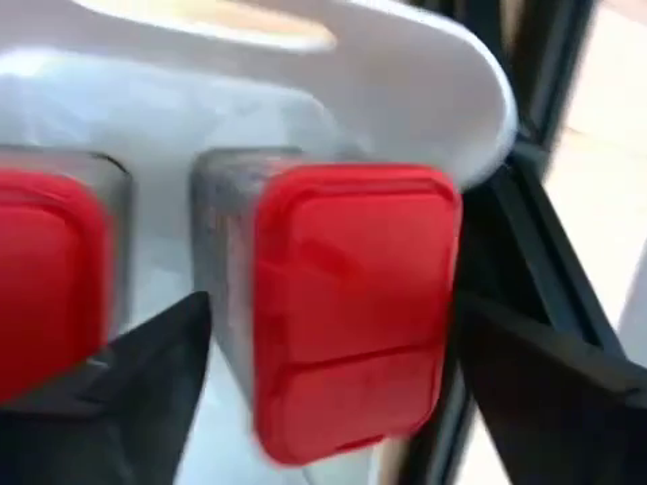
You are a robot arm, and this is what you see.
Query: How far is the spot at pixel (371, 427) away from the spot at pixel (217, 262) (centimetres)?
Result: 5.6
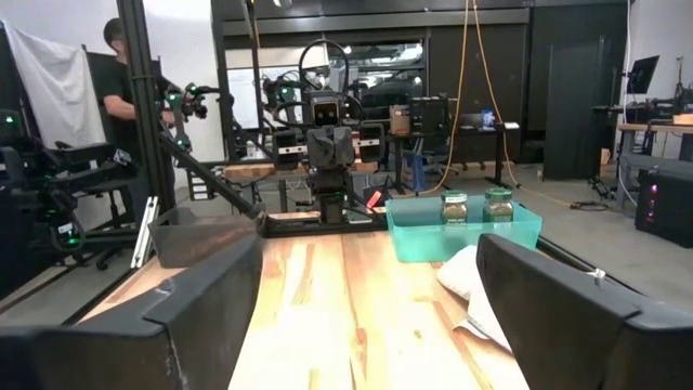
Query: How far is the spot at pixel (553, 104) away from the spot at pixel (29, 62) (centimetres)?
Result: 558.4
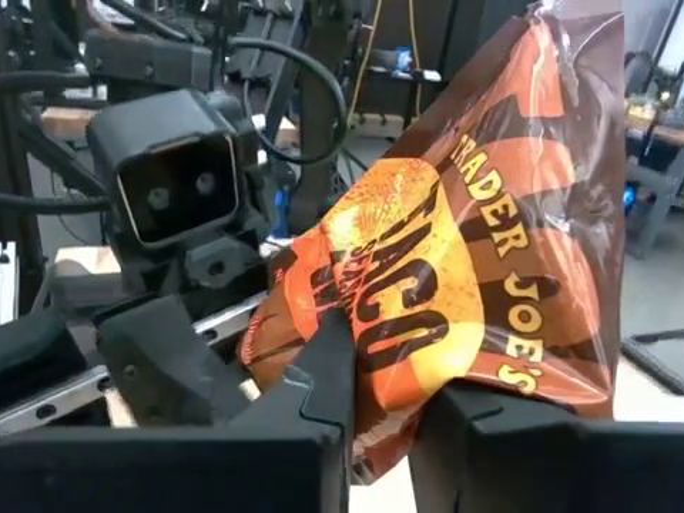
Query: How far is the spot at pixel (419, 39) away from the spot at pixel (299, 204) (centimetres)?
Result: 484.4
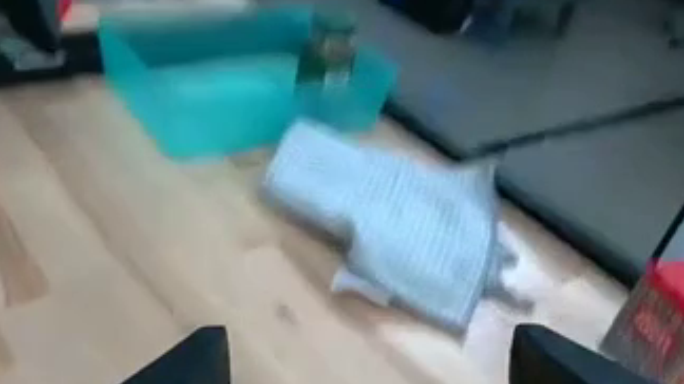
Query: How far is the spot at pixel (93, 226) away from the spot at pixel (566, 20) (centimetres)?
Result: 415.0
